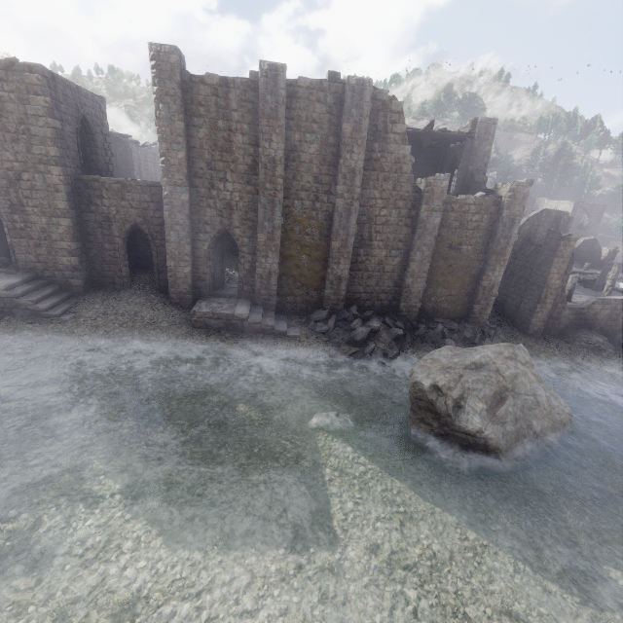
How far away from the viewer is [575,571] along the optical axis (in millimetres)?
8742

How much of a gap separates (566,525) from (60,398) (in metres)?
18.4

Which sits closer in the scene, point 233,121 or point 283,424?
point 283,424

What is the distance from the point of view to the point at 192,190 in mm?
16828

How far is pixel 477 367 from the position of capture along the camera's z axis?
43.1ft

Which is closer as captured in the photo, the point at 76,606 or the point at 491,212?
the point at 76,606

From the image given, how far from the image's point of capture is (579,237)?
5262cm

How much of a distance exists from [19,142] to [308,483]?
20.1m

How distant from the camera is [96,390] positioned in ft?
41.5

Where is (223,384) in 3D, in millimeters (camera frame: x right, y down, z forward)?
(-3977, 3274, 14062)

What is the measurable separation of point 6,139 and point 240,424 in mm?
17473

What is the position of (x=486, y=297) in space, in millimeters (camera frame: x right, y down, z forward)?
(11429, -923, 20375)

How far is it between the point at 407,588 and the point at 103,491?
8699 mm

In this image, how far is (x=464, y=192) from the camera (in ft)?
73.6

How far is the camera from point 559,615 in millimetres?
7652

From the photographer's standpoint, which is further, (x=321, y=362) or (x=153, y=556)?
(x=321, y=362)

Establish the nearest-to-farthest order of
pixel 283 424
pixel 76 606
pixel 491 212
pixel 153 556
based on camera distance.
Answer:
1. pixel 76 606
2. pixel 153 556
3. pixel 283 424
4. pixel 491 212

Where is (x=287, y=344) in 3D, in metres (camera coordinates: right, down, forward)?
(-1.33, 1.82, 17.38)

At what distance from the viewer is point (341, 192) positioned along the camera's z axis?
17141 mm

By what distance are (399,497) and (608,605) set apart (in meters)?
5.46

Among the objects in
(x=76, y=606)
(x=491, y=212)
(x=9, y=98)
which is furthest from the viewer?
(x=491, y=212)

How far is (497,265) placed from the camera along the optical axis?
64.3 feet

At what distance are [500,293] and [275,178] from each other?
20.0m
